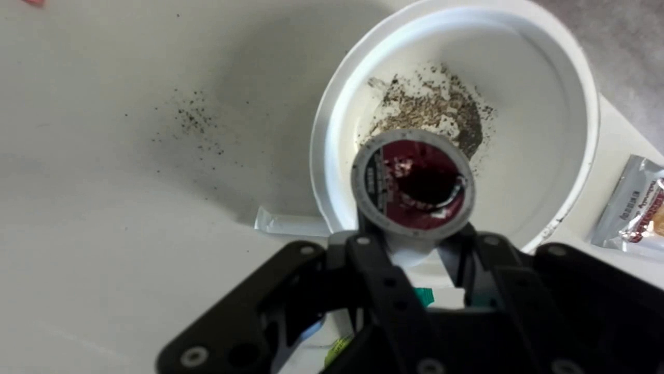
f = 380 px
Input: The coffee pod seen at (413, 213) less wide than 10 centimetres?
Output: yes
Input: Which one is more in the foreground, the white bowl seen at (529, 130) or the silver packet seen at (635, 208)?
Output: the white bowl
